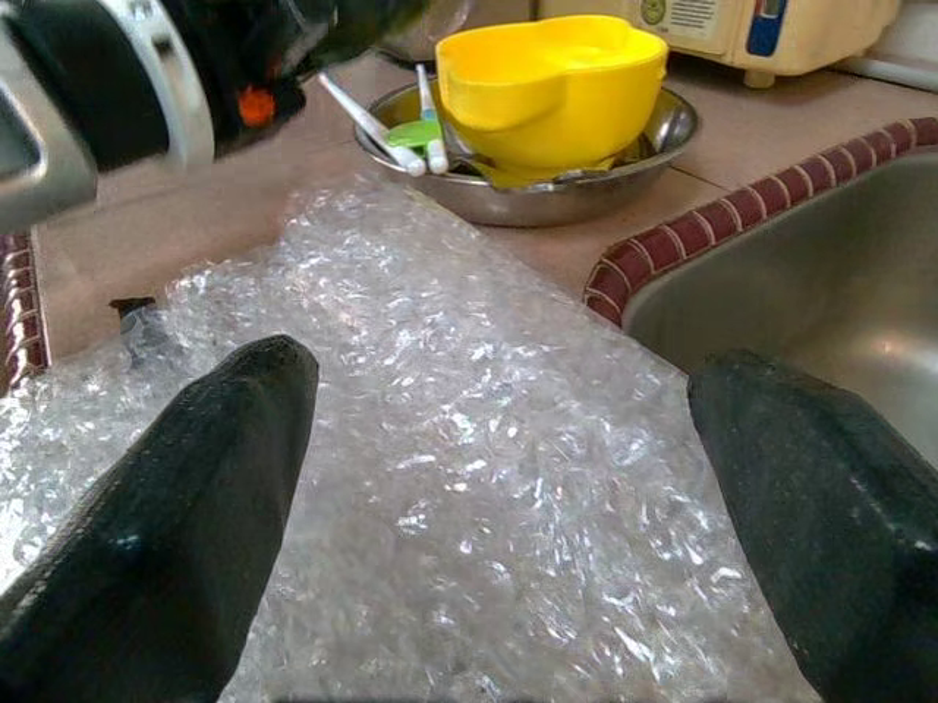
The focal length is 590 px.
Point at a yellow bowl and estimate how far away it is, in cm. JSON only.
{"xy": [548, 95], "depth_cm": 23.1}
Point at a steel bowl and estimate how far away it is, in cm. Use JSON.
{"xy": [572, 198], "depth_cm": 22.9}
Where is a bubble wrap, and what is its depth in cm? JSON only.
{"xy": [509, 530], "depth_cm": 10.3}
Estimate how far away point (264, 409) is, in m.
0.077
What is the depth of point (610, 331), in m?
0.135
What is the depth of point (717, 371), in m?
0.092
